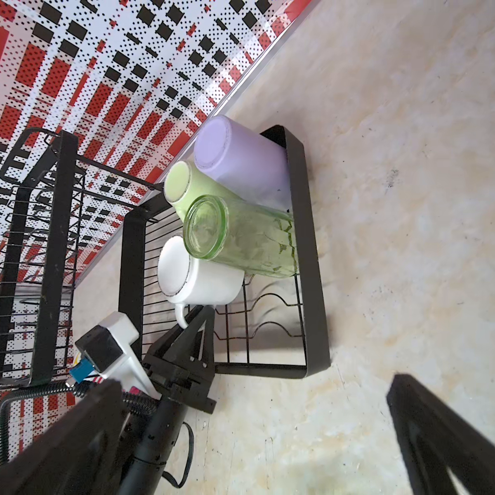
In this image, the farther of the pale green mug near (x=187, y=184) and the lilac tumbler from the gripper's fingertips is the pale green mug.
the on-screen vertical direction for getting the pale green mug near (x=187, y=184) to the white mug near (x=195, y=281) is down
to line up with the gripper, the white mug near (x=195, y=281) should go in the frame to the right.
